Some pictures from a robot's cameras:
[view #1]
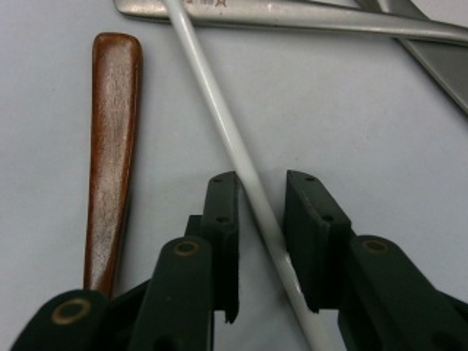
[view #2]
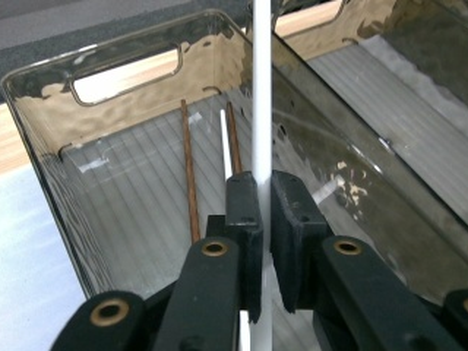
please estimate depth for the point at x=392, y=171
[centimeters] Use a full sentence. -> The depth at the point at x=392, y=171 is 17 centimeters.
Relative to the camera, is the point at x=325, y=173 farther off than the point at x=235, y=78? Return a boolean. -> False
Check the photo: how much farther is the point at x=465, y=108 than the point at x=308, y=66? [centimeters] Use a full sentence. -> The point at x=465, y=108 sits deeper in the scene than the point at x=308, y=66, by 9 centimeters.
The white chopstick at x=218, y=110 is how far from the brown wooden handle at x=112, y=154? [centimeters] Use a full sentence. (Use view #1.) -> The real-world distance between the brown wooden handle at x=112, y=154 and the white chopstick at x=218, y=110 is approximately 4 centimeters.
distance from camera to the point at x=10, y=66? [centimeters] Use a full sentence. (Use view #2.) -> From where the picture was taken, the point at x=10, y=66 is about 114 centimeters away.
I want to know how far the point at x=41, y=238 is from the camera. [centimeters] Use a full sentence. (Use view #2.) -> The photo places the point at x=41, y=238 at a depth of 21 centimeters.
